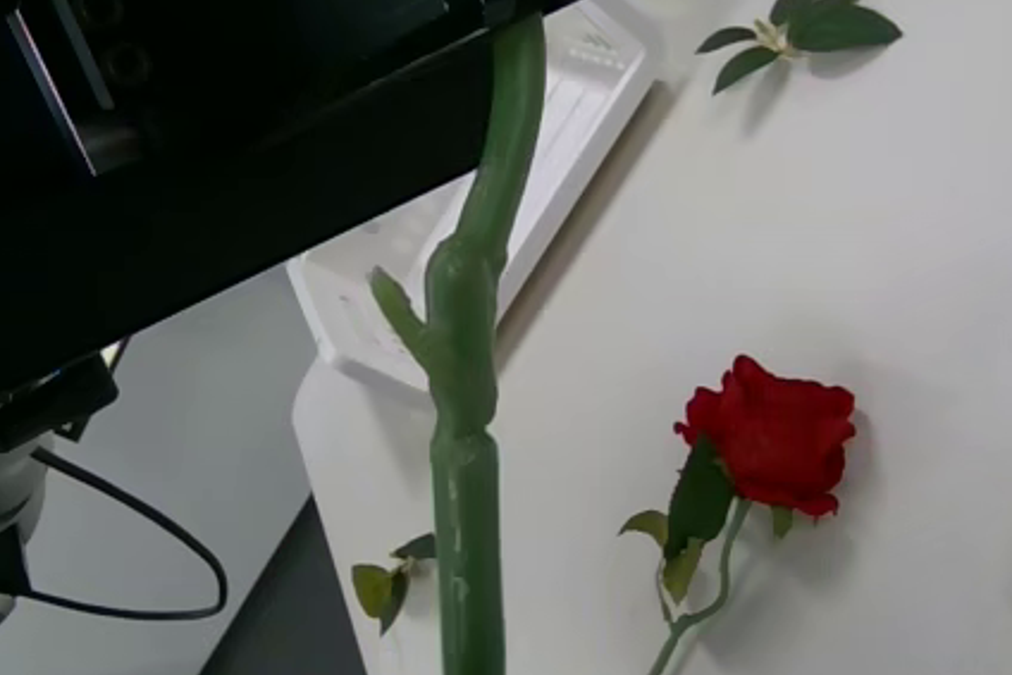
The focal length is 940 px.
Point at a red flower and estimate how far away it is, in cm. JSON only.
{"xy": [772, 440], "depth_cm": 43.7}
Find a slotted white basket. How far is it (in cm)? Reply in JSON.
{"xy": [585, 70], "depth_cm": 85.6}
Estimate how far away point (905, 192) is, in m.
0.507
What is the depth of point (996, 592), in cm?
37.9
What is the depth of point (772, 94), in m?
0.640
